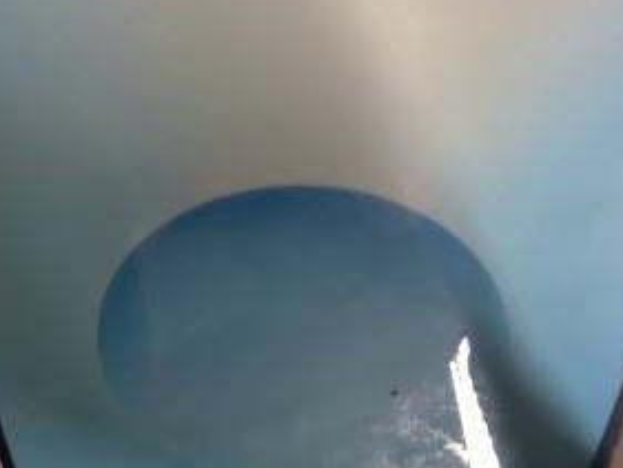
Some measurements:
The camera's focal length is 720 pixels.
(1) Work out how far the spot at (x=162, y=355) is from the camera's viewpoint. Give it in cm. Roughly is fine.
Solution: 8 cm
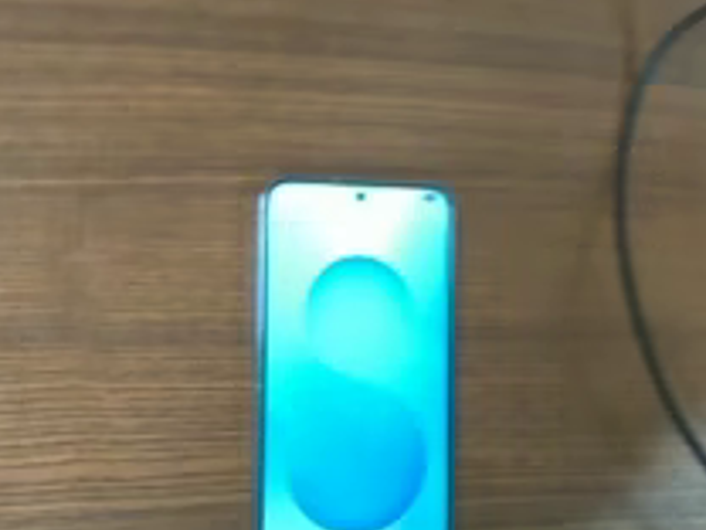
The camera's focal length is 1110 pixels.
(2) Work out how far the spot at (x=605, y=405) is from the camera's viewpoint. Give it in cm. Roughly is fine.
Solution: 43 cm
